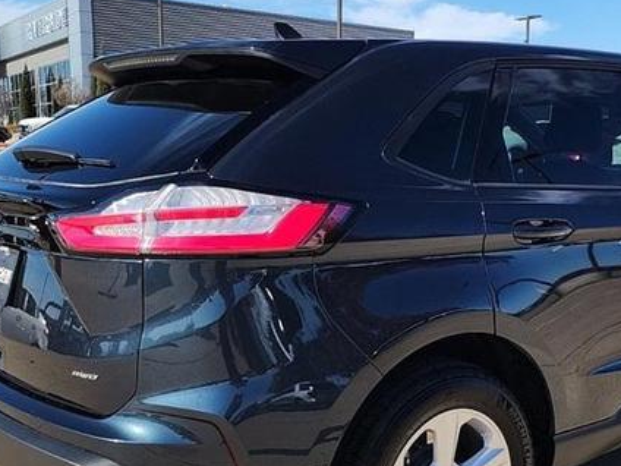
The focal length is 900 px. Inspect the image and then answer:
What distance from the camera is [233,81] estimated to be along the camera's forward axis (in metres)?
2.71

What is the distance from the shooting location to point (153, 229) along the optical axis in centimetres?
228

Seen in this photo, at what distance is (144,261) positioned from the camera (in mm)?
2280

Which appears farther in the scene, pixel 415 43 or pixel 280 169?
pixel 415 43

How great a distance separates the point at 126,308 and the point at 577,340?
4.66 ft

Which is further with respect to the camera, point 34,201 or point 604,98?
point 604,98

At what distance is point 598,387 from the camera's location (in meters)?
2.92

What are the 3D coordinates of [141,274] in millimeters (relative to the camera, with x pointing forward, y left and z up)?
(2283, 404, -105)

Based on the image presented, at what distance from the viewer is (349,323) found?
234 centimetres

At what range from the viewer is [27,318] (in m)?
2.60

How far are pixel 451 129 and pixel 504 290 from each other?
51 cm

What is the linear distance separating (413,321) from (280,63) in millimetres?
818

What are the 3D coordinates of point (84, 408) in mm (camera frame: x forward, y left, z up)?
(2424, 577, -455)

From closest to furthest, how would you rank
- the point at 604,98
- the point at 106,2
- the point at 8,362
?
1. the point at 8,362
2. the point at 604,98
3. the point at 106,2

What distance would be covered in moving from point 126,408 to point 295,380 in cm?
42

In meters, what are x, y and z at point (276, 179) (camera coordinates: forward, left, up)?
(2.33, 0.08, 0.13)

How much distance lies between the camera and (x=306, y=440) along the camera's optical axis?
2.31 m

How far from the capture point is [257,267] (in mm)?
2260

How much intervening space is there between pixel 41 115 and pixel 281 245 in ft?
225

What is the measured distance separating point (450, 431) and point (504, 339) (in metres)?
0.33

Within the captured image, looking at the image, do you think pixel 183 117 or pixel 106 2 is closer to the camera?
pixel 183 117

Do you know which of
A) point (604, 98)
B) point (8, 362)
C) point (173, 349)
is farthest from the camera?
point (604, 98)

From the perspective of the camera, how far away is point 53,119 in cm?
330
